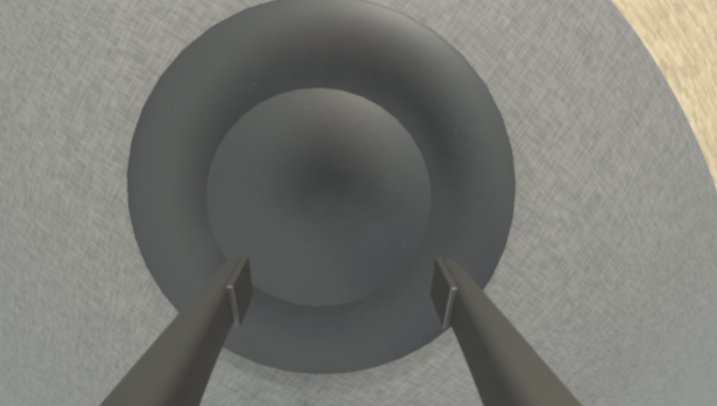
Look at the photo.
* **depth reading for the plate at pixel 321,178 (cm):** 18.2
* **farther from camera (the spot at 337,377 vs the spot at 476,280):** spot at 337,377
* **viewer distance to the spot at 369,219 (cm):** 19.0
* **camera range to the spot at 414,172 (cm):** 18.5
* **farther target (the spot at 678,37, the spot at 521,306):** spot at 678,37
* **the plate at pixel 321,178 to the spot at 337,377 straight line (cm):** 14.7
